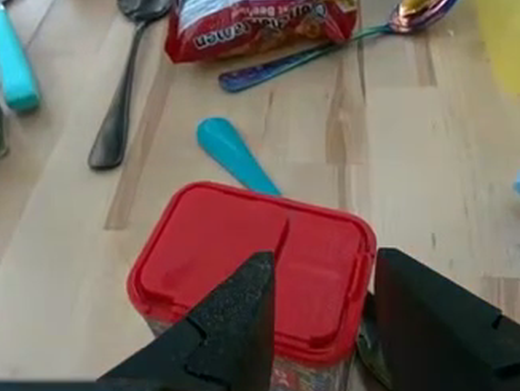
Q: How far is the red-lidded jar @ <219, 238> from where the fingertips are?
a: 3 centimetres
b: 2 centimetres
c: 5 centimetres
d: 1 centimetre
A: c
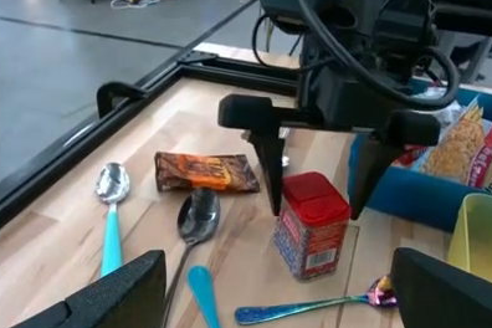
Q: How far is the brown snack wrapper from where the fingertips are?
a: 39 centimetres
b: 78 centimetres
c: 27 centimetres
d: 55 centimetres
A: a
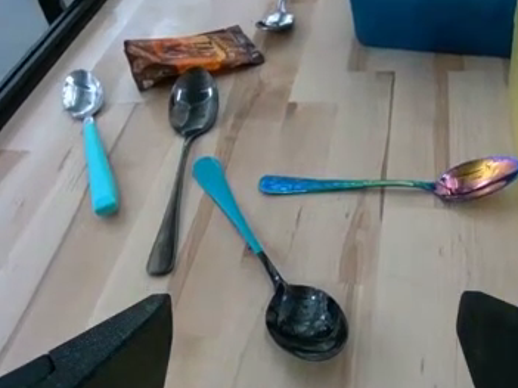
Q: How far is the crinkled brown snack wrapper @ <191, 55> from where the fingertips are?
a: 113 centimetres
b: 57 centimetres
c: 40 centimetres
d: 80 centimetres
A: c
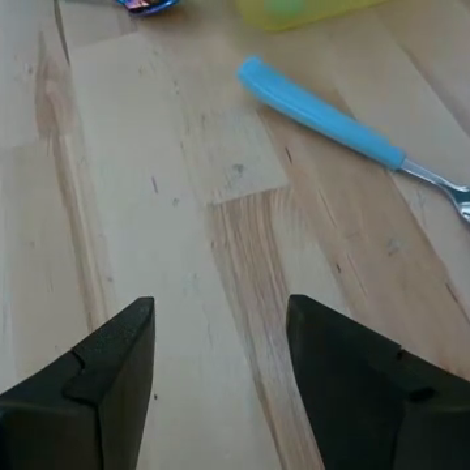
Q: How far is the blue-handled spoon @ <385, 146> from where the fingertips are?
a: 28 centimetres
b: 6 centimetres
c: 62 centimetres
d: 13 centimetres
A: d
